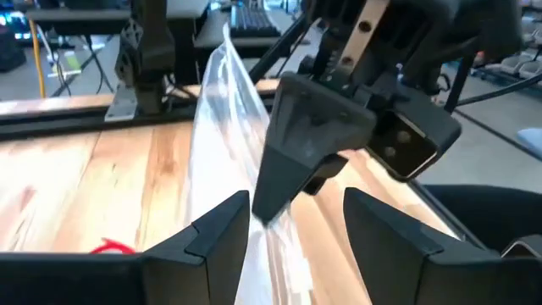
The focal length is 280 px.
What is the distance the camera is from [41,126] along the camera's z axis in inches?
19.23

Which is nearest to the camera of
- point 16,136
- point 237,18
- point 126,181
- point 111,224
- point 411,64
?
point 411,64

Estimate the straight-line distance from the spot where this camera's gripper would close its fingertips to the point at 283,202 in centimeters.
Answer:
3.6

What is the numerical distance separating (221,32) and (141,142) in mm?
599

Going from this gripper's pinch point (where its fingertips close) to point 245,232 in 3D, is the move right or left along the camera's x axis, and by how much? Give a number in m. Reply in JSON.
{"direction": "left", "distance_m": 0.020}

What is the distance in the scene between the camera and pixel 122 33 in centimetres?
42.8

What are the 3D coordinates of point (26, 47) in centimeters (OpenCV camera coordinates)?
(-313.7, -136.6, 345.8)

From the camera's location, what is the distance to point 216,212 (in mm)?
82

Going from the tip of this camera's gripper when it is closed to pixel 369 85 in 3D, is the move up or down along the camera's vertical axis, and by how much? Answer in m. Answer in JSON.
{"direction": "up", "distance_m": 0.058}

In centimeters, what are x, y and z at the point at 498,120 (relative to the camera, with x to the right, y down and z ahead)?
(189.5, -29.0, 228.3)

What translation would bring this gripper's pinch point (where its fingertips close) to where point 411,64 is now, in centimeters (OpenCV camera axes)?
(5.8, -6.3, 2.4)

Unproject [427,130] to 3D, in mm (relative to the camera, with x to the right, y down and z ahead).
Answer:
(97, -15, 171)

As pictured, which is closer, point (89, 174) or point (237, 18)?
point (89, 174)

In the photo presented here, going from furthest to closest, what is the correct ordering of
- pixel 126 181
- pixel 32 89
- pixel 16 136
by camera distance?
pixel 32 89
pixel 16 136
pixel 126 181

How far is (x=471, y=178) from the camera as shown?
165.0cm

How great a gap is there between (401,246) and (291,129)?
3.97 inches

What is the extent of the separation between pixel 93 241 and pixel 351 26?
1.123ft

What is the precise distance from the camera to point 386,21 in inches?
5.10

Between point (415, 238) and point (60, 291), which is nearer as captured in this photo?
point (60, 291)

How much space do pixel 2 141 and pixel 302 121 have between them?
578 millimetres

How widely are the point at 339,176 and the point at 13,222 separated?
426 millimetres

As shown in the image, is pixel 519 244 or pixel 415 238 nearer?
pixel 415 238

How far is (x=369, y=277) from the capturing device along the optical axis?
83 mm

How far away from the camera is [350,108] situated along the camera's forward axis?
0.147m

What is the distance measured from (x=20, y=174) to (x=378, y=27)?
0.514 meters

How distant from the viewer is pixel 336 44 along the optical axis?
14.5 cm

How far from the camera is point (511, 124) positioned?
222.7 centimetres
